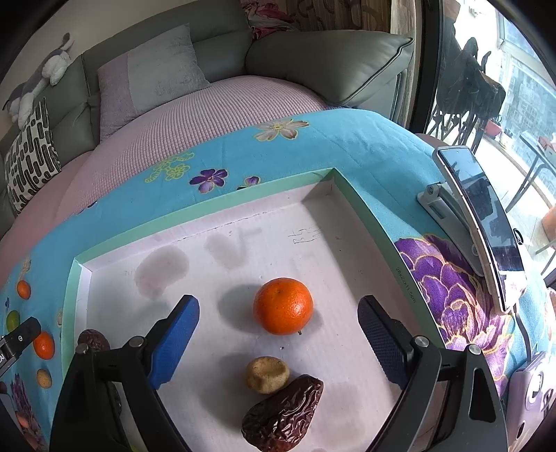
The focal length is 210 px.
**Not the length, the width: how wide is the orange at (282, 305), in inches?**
I'd estimate 1.4 in.

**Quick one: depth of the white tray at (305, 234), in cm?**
17.5 cm, roughly.

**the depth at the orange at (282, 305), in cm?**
The orange at (282, 305) sits about 11.5 cm away.

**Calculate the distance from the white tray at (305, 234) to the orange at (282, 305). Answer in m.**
Estimated: 0.076 m.

